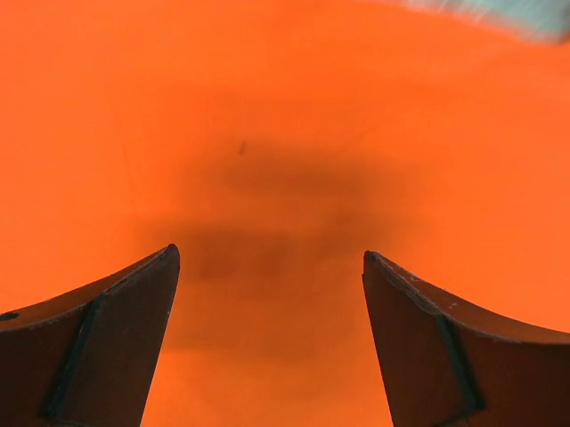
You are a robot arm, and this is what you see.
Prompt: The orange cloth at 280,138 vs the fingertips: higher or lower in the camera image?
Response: higher

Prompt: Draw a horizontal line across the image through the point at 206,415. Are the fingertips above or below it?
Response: above

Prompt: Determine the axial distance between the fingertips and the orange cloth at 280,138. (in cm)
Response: about 8.3cm

